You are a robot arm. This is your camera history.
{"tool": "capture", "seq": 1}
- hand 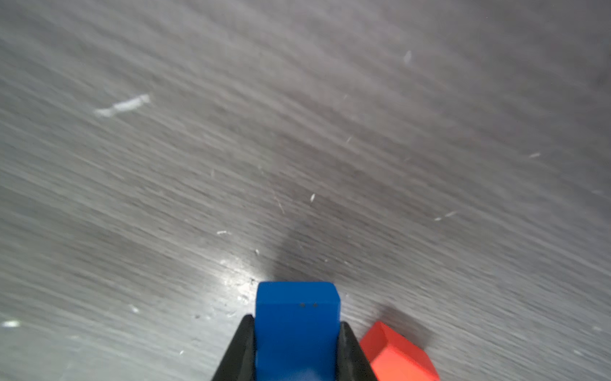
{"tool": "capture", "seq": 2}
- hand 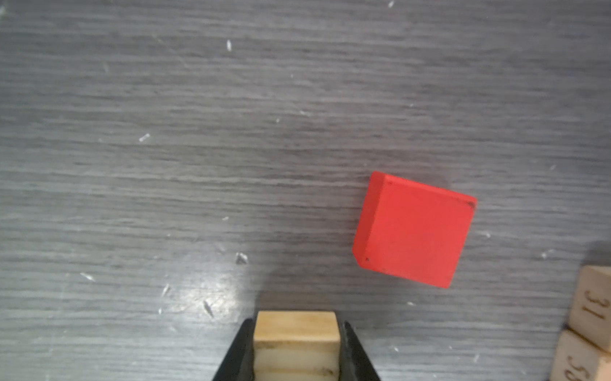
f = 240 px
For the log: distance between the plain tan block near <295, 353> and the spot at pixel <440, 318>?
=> 5.9 cm
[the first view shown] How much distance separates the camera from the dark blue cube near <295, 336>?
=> 7.8 cm
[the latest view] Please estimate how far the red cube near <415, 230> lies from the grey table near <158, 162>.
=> 9.1 cm
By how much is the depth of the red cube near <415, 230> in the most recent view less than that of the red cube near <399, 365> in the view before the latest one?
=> 2.7 cm
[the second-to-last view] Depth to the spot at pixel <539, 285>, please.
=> 11.1 cm
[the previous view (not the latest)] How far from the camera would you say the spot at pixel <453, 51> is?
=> 9.2 cm
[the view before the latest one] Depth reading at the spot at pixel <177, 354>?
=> 12.4 cm
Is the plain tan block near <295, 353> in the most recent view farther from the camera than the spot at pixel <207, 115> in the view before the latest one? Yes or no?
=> no
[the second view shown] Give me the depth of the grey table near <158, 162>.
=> 8.9 cm
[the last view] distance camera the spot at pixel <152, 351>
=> 10.2 cm
